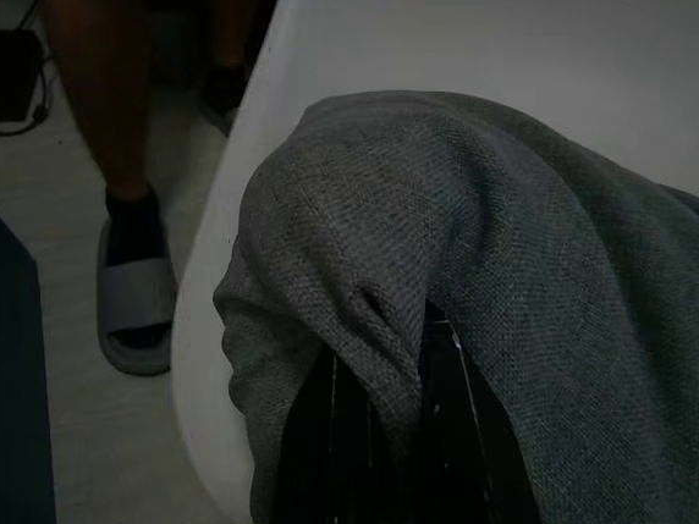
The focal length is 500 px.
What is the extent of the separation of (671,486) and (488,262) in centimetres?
6.2

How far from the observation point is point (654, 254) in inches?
5.05

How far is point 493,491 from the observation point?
2.50 inches

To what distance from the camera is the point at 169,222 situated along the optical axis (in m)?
0.81

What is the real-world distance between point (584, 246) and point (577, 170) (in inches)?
1.25

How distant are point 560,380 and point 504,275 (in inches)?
0.93

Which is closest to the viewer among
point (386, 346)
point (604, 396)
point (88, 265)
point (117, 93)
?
point (386, 346)

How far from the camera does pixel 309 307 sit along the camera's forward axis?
0.270 feet

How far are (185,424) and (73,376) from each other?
496mm

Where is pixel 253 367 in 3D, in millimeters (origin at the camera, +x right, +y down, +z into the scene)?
(-21, 24, 114)

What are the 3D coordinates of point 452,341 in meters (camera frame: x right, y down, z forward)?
(0.017, 0.013, 0.084)

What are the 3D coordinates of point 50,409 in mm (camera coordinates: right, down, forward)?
(-379, 188, 645)

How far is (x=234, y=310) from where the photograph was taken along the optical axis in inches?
4.87

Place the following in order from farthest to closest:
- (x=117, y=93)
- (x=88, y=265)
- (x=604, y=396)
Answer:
(x=88, y=265) > (x=117, y=93) > (x=604, y=396)

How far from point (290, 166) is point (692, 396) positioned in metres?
0.10

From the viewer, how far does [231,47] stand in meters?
0.82

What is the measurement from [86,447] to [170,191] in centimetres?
41.1

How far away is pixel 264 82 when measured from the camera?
11.92 inches

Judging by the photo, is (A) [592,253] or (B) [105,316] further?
(B) [105,316]

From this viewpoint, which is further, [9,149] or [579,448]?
[9,149]

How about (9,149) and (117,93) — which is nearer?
(117,93)

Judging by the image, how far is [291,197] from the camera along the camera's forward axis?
0.302 ft

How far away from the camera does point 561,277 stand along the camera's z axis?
0.360ft
